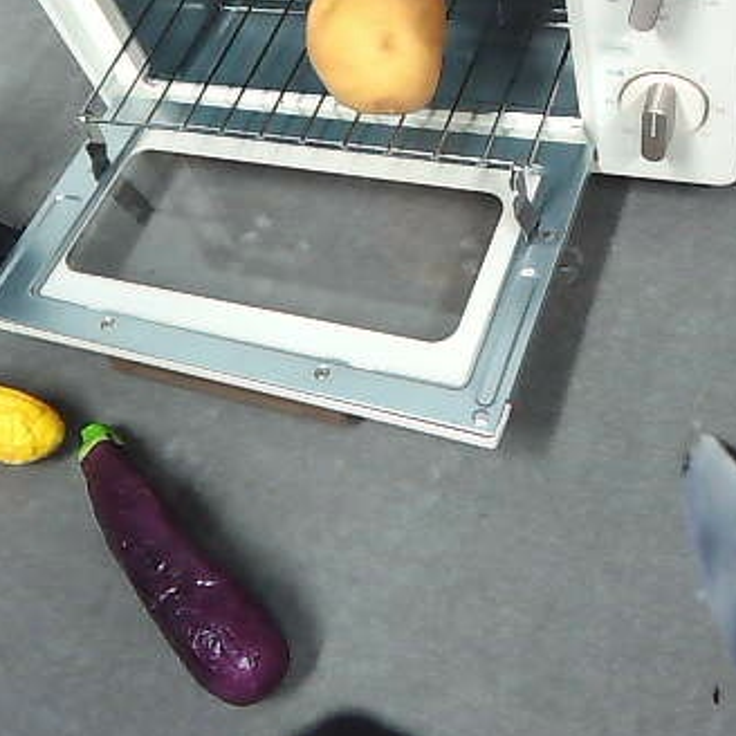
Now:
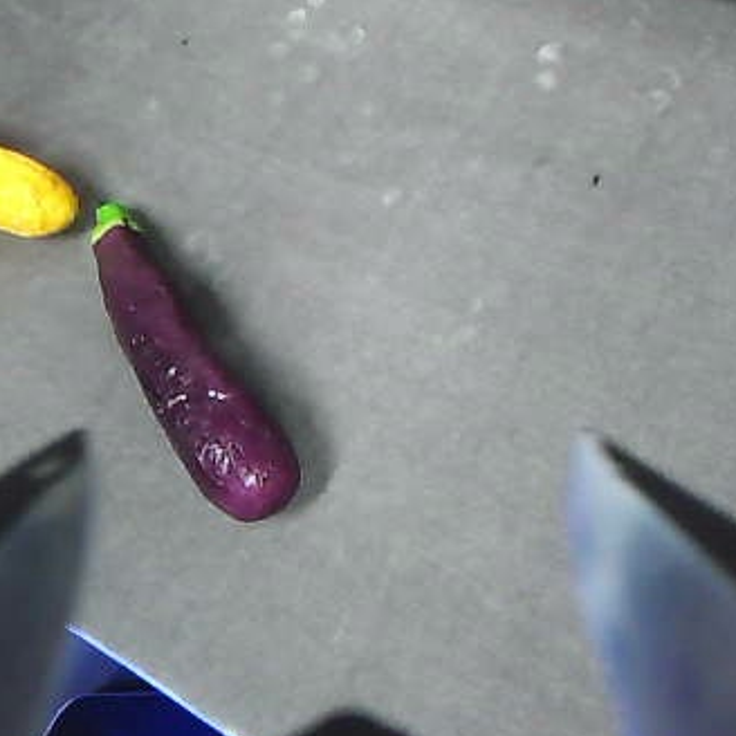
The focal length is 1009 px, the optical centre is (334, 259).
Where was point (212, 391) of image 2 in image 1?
[199, 580]
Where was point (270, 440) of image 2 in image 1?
[257, 621]
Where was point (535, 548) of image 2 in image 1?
[516, 695]
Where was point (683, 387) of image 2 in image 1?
[628, 523]
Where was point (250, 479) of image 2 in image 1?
[242, 660]
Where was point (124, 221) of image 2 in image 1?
[108, 436]
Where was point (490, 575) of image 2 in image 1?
[478, 728]
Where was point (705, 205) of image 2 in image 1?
[622, 359]
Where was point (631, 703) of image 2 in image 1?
on the gripper
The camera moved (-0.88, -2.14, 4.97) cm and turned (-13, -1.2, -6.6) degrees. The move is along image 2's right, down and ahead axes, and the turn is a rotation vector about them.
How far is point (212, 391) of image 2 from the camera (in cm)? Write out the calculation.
In image 1: (199, 580)
Lens distortion: small
Without the rotation = (199, 580) rotated by (13, 1.2, 6.6) degrees = (204, 326)
Parallax in y = 326 - 391 = -65 px
Pixels from centre = 326 - 259 = 67 px
Depth = (focal length * move down - pixels from centre * move ahead) / parallax = (1009 * (-2.14) - 67 * 4.97) / (-65) = (-2159.26 - 332.99) / (-65) = -2492.25 / (-65) = 38.3 cm
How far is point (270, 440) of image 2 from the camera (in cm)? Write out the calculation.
In image 1: (257, 621)
Lens distortion: small
Without the rotation = (257, 621) rotated by (13, 1.2, 6.6) degrees = (256, 369)
Parallax in y = 369 - 440 = -71 px
Pixels from centre = 369 - 259 = 110 px
Depth = (focal length * move down - pixels from centre * move ahead) / parallax = (1009 * (-2.14) - 110 * 4.97) / (-71) = (-2159.26 - 546.7) / (-71) = -2705.96 / (-71) = 38.1 cm
